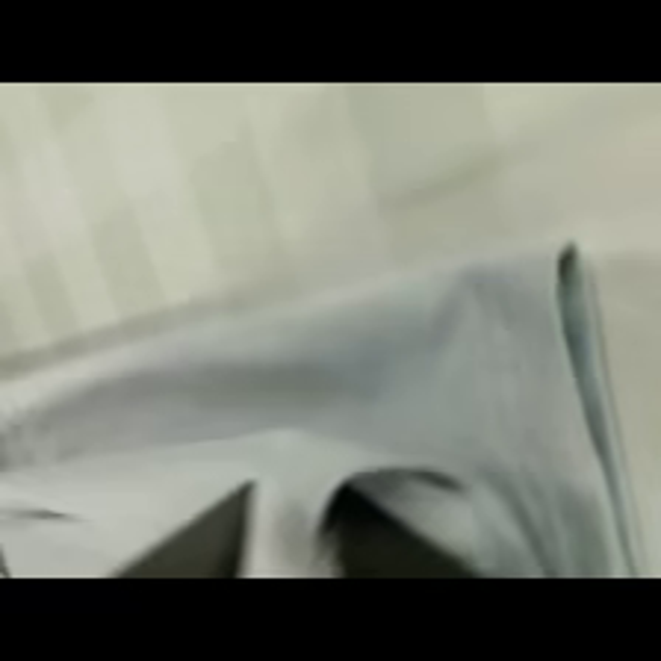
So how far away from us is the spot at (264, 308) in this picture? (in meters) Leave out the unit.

0.237

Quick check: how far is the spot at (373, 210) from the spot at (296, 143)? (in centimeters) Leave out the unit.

3.5

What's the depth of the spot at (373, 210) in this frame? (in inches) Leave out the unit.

7.9

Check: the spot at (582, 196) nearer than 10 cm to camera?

no

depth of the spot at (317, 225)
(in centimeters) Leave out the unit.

21.6

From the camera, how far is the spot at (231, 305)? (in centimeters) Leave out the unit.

25.5

